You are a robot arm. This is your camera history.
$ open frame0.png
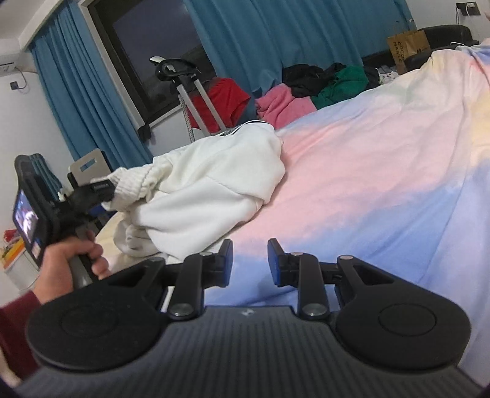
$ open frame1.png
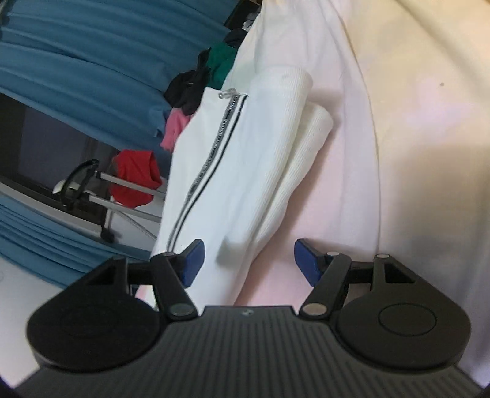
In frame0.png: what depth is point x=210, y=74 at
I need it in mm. around 1462 mm
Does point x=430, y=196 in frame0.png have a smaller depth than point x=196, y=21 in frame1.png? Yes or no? yes
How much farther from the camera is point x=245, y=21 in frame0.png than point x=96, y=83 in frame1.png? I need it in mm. 177 mm
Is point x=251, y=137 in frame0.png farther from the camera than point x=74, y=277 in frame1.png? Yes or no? no
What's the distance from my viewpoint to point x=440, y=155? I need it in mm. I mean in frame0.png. around 214 mm
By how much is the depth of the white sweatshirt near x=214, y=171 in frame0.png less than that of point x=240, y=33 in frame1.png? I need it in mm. 545 mm
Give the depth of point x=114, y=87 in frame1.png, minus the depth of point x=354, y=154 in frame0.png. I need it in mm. 812 mm
